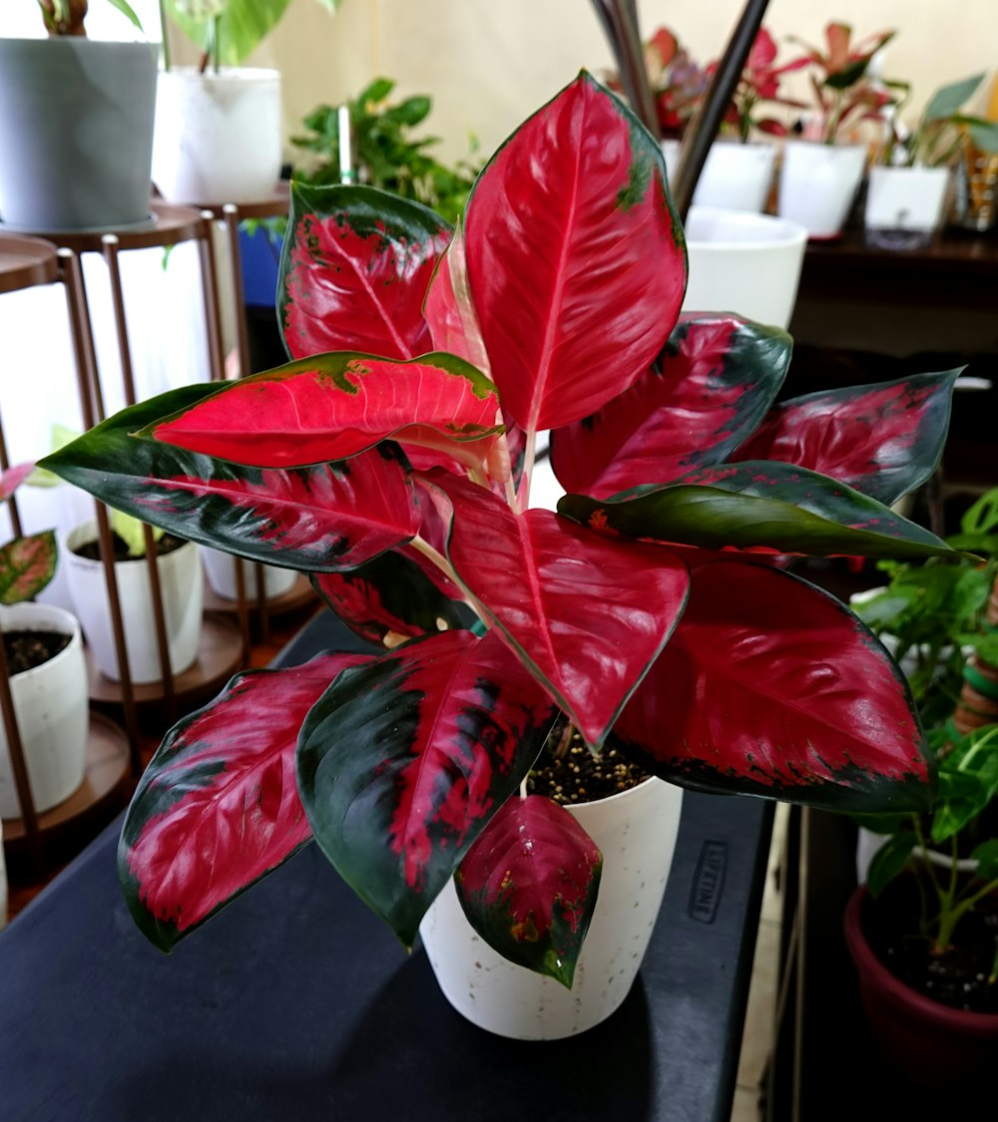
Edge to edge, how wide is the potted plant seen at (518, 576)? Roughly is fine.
43 cm
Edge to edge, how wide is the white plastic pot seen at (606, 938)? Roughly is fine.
12 cm
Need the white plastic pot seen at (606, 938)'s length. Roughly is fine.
17 cm
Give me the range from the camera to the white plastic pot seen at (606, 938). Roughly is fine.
86 cm
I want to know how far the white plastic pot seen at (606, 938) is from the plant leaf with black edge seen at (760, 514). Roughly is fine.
32 cm
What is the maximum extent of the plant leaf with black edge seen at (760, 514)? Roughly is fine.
18 cm
